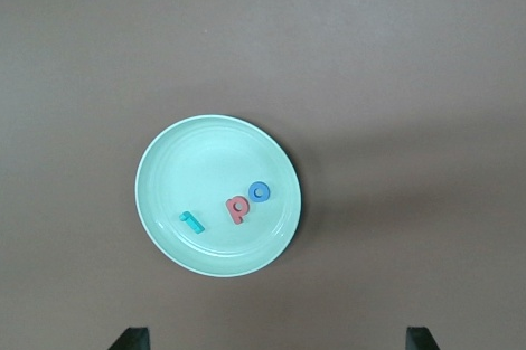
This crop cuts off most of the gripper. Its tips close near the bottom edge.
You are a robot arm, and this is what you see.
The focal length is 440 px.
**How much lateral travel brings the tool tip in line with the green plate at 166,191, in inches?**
6.4 left

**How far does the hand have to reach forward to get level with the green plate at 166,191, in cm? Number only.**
36.9

